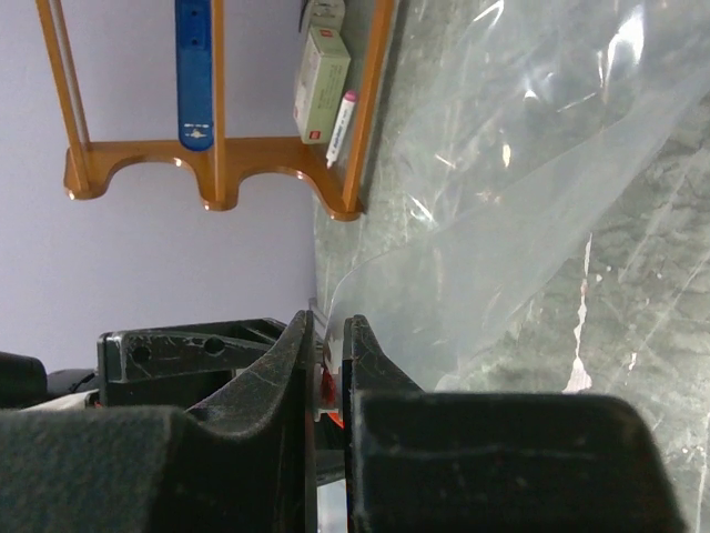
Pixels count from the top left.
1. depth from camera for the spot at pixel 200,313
0.73 m
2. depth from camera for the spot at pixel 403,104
0.44 m
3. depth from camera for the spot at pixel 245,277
0.74 m
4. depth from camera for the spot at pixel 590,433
0.03 m
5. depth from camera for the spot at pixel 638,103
0.23 m
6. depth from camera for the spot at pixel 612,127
0.25 m
